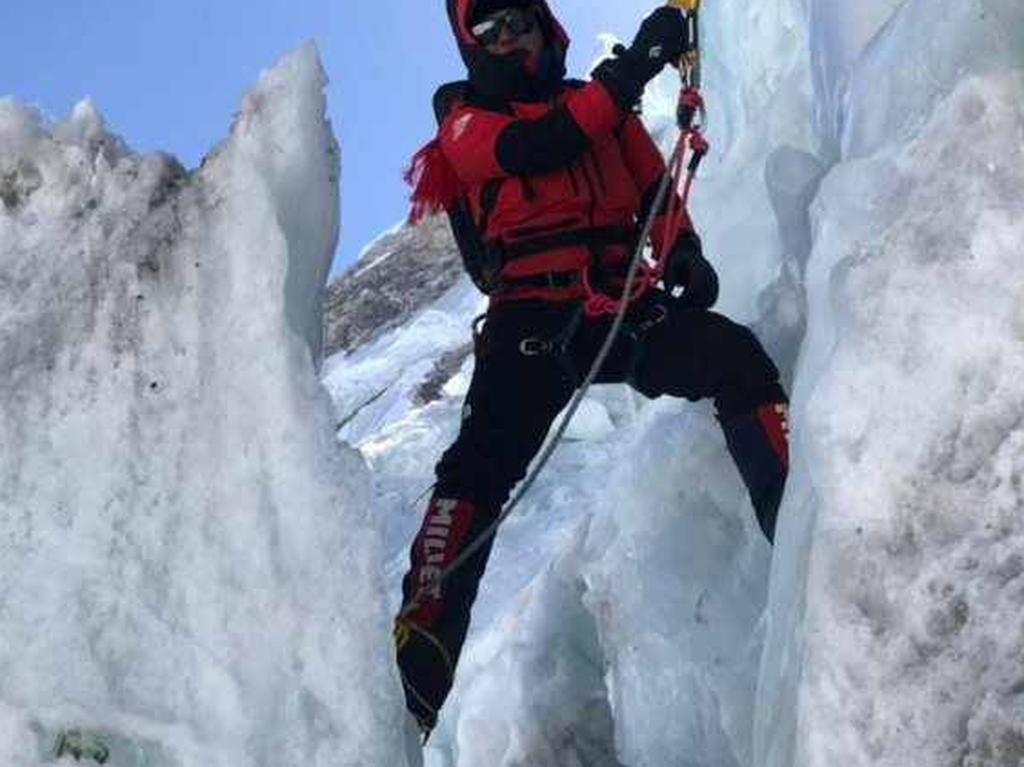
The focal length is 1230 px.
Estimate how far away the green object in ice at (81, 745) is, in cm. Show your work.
Edges: (54, 743), (110, 753)
Real size ≈ 8.6 cm
Size in the image = sqrt((110 - 54)^2 + (753 - 743)^2) = 57 px
Distance = focal length * real size / size in the image = 1230 * 8.6 / 57 = 185.6 cm
